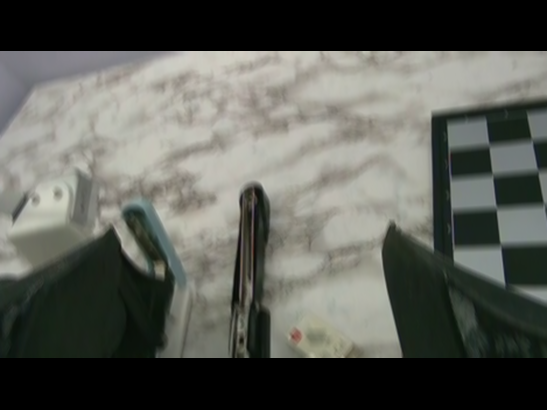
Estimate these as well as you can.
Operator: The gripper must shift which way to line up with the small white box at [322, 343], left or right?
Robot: Right.
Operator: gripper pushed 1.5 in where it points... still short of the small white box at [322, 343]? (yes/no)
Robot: Yes.
